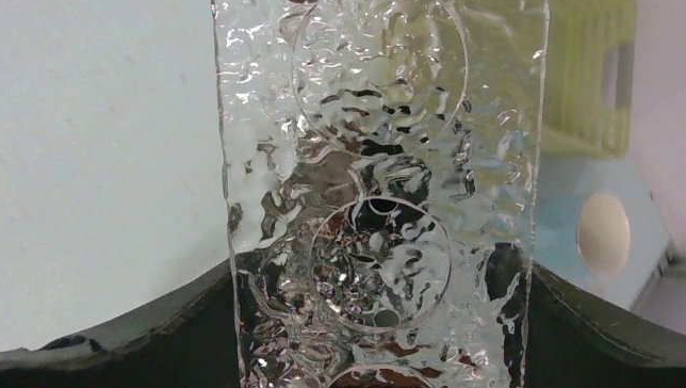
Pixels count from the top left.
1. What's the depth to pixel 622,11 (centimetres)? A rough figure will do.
52 cm
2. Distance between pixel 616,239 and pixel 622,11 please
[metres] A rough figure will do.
0.28 m
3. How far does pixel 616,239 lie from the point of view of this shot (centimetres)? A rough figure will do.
44 cm
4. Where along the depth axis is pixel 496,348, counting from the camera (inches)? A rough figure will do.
4 in
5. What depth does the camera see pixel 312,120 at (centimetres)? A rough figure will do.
9 cm
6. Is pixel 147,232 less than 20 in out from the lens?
yes
